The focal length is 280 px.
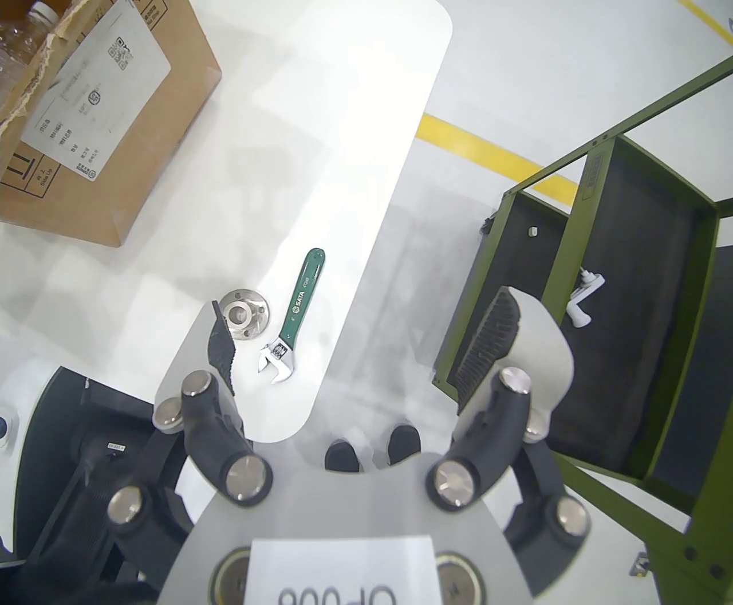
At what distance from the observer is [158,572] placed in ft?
0.176

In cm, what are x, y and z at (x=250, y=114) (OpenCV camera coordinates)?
(-12.2, -20.7, 31.3)

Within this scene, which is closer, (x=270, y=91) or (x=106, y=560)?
(x=270, y=91)

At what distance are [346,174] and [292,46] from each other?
0.573ft

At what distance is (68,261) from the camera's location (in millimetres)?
295

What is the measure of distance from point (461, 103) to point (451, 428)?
3.885 feet

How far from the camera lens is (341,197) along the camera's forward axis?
318 millimetres

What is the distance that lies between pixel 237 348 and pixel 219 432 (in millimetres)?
258

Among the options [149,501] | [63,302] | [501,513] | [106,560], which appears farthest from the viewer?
[501,513]

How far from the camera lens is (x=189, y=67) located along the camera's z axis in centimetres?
26.4

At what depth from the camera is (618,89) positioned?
1051 millimetres

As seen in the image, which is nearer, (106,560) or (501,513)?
(106,560)

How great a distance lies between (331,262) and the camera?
0.315m

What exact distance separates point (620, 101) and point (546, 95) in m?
0.395

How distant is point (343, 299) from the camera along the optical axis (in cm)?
31.4

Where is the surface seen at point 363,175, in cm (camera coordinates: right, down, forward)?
(1.0, -13.8, 32.1)

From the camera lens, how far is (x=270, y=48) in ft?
1.040

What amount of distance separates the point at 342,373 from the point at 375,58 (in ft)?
2.682

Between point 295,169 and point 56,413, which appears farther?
point 56,413

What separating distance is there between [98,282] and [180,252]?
0.320 feet

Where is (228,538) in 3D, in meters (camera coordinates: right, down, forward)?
(-0.025, 0.049, 0.051)

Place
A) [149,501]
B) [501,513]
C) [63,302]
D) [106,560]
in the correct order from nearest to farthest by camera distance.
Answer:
[149,501], [63,302], [106,560], [501,513]

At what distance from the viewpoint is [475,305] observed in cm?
80.5
